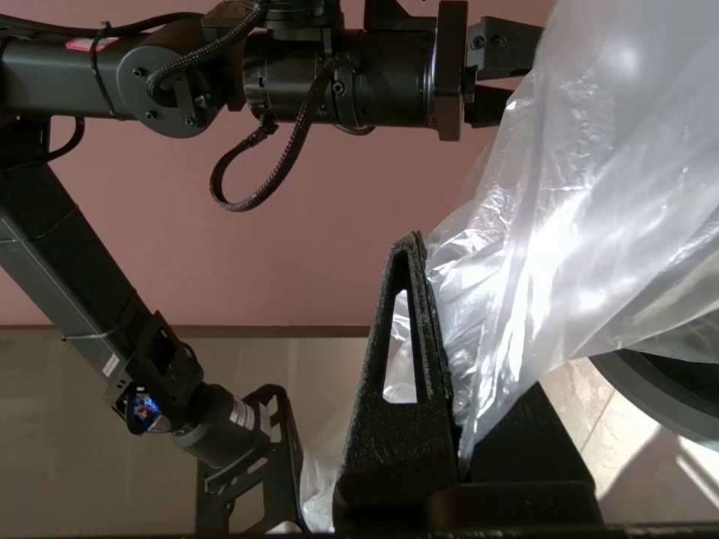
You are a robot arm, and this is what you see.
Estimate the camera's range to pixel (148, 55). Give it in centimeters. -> About 30.3 centimeters from the camera.
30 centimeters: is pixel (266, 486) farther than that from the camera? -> Yes
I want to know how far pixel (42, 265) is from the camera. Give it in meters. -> Pixel (42, 265) sits about 0.410 meters away.
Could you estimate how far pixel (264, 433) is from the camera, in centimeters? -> Somewhere near 58.8 centimeters.
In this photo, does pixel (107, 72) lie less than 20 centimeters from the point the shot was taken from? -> No
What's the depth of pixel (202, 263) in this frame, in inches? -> I'd estimate 29.1 inches.
